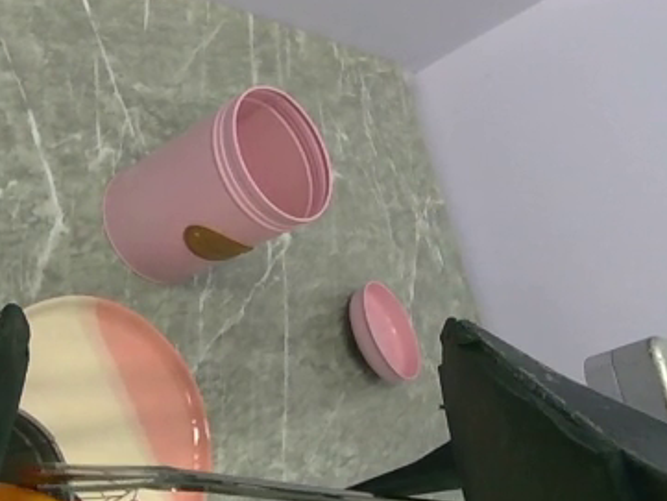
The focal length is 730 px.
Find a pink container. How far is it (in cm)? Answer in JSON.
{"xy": [244, 176], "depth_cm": 48.7}
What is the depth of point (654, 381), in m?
0.199
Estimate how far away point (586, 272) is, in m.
0.950
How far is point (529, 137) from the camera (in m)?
1.001
